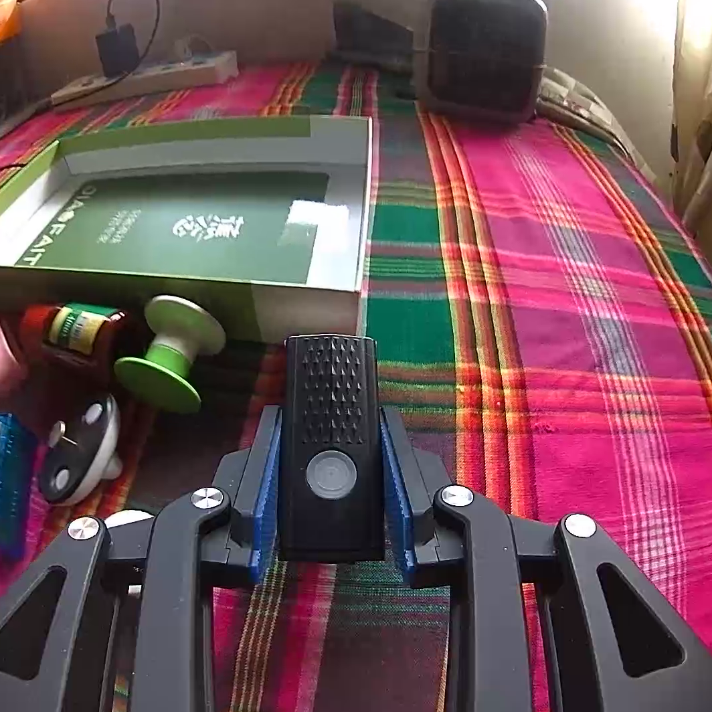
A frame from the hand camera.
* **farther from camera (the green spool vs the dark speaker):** The dark speaker
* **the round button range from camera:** 3.9 inches
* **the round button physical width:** 0.5 inches
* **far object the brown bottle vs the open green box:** The open green box
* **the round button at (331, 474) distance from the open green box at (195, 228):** 6.4 inches
